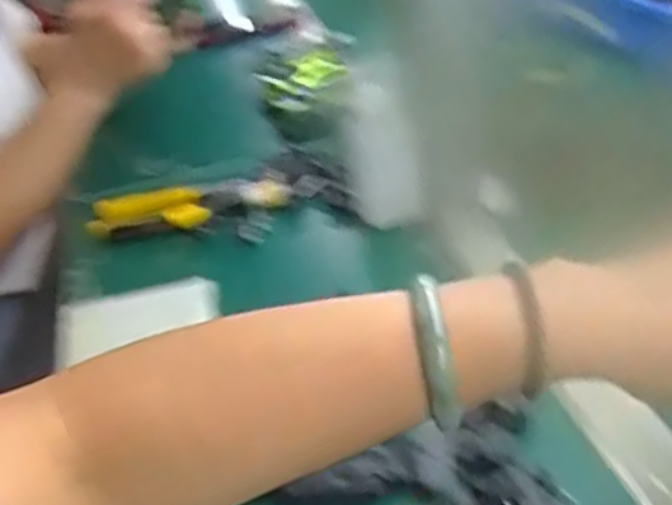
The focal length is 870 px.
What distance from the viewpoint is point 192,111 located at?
1.071 meters

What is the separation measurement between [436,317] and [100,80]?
1.907 ft

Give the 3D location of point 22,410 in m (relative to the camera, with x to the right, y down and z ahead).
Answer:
(-0.112, 0.056, 0.317)

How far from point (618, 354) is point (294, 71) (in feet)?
2.324

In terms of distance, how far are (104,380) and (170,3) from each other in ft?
2.375

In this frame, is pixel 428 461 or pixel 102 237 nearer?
pixel 428 461

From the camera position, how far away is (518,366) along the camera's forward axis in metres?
0.343

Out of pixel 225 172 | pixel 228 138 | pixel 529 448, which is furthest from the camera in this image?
pixel 228 138

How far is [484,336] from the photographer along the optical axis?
34.9 cm

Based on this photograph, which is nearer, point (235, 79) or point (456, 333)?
point (456, 333)

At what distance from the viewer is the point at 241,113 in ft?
3.521

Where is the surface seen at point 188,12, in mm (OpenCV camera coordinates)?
(-159, -260, 954)

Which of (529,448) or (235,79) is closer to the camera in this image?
(529,448)

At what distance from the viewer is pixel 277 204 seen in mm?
775

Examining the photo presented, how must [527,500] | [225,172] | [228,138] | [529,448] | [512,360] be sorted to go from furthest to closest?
[228,138] → [225,172] → [529,448] → [527,500] → [512,360]

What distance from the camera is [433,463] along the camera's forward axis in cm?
47.4

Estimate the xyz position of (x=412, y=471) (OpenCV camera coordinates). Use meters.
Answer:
(0.041, 0.119, 0.474)

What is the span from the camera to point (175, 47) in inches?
37.10

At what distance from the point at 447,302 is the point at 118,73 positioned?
581 mm

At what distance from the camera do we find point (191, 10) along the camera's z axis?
37.78 inches

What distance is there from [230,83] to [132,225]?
38.5cm

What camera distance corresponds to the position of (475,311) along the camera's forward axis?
35.2 cm

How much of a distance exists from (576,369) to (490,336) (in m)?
0.037
